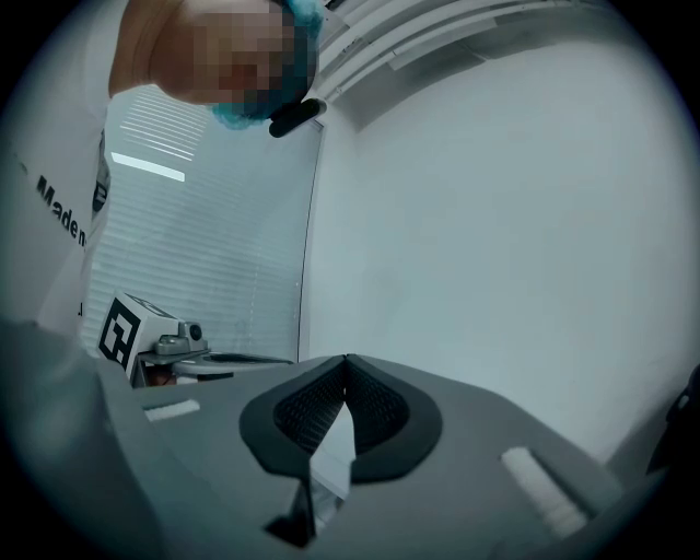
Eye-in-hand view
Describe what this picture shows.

A fisheye view past dark gripper jaws shows a person in a white top and a blue-green hair cover leaning in from the left, with blinds and a plain pale wall behind.

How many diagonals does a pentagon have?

Five

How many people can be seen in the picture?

One

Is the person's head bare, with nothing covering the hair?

No, it's covered.

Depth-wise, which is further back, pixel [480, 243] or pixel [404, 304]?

pixel [404, 304]

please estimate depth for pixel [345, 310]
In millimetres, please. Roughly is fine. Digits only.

687

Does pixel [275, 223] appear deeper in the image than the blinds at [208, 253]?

yes

